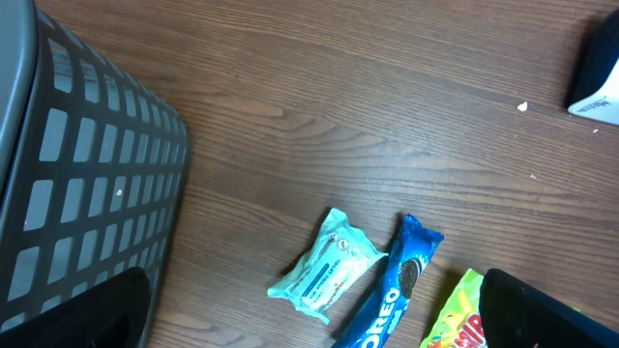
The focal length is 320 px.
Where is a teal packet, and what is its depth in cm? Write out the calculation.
Location: (342, 255)
Edge pixels: (297, 310), (360, 230)
Apparent span = sqrt((360 - 297)**2 + (310 - 230)**2) = 102 px
Actual span ~ 11.6 cm
Depth = focal length * actual span / apparent span = 320 * 11.6 / 102 = 36.4 cm
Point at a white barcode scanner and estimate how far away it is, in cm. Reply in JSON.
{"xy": [594, 102], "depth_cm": 32.9}
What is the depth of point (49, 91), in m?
0.154
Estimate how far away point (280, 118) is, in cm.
39.2
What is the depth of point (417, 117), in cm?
38.5
